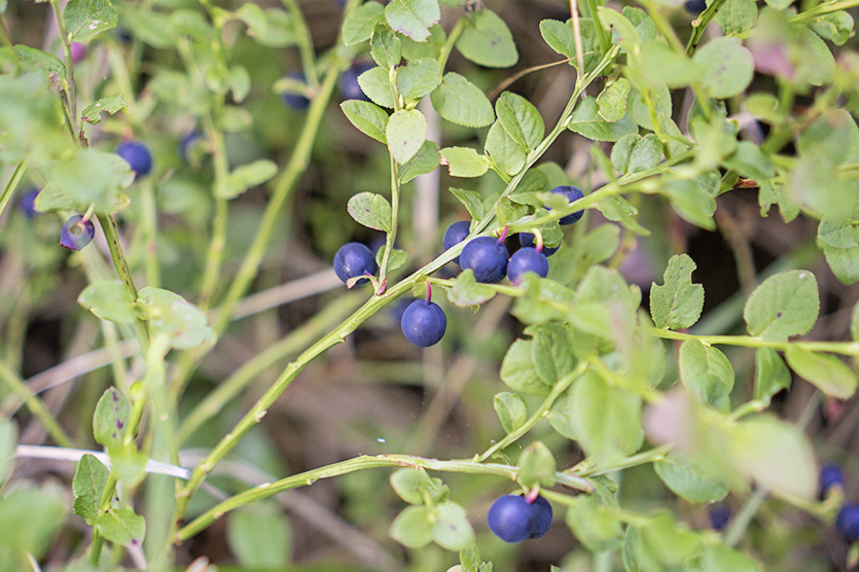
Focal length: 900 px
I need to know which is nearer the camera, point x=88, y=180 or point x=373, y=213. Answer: point x=88, y=180
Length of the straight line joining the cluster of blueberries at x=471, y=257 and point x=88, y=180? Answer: 0.061 m
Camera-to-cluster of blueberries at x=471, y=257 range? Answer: 0.151 m
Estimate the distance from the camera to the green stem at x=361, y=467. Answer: 0.164 m
